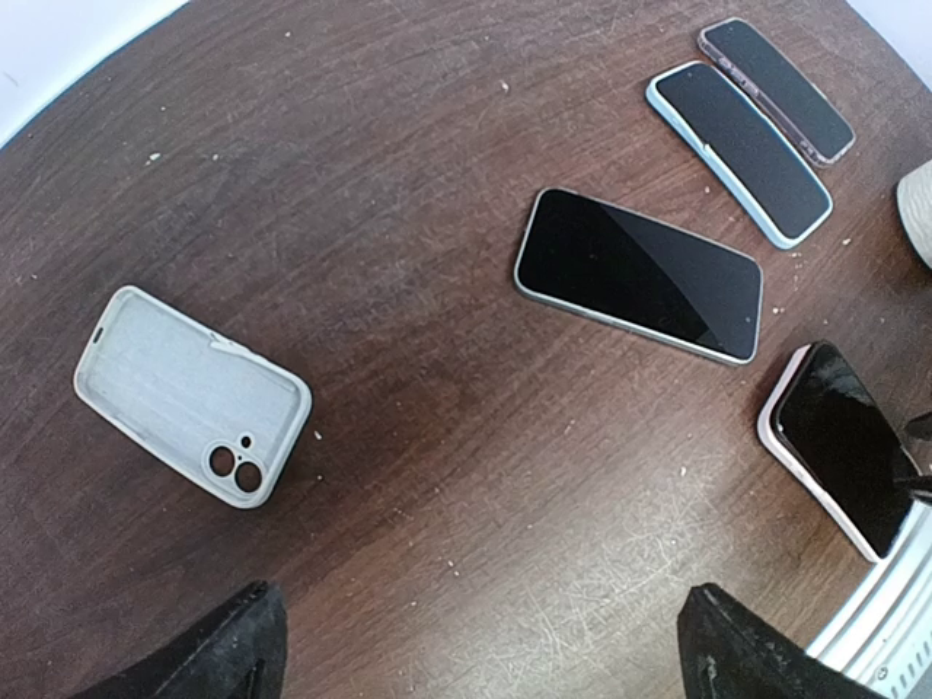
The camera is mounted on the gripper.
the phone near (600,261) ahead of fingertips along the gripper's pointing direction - 0.20 metres
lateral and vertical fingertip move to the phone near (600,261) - 0.06 metres to the right; 0.03 metres up
